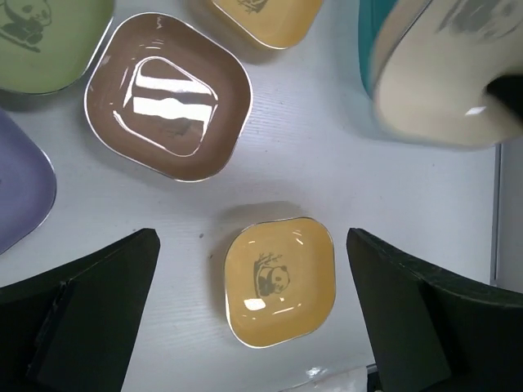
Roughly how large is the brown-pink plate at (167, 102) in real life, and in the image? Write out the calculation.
Actual size ≈ 14.5 cm
Edge pixels: (99, 63), (241, 131)
Size in pixels = sqrt((241 - 99)^2 + (131 - 63)^2) = 157 px
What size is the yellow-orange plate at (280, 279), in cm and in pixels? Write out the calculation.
Actual size ≈ 14.2 cm
Edge pixels: (276, 222), (283, 341)
Size in pixels = sqrt((283 - 276)^2 + (341 - 222)^2) = 119 px
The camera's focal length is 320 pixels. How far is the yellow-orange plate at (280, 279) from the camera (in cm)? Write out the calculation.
Depth = focal length * actual size / size in pixels = 320 * 14.2 / 119 = 38.2 cm
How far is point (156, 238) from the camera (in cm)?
15.2
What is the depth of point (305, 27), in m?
0.37
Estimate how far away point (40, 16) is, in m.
0.28
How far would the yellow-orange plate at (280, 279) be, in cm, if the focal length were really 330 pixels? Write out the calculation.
Depth = focal length * actual size / size in pixels = 330 * 14.2 / 119 = 39.4 cm
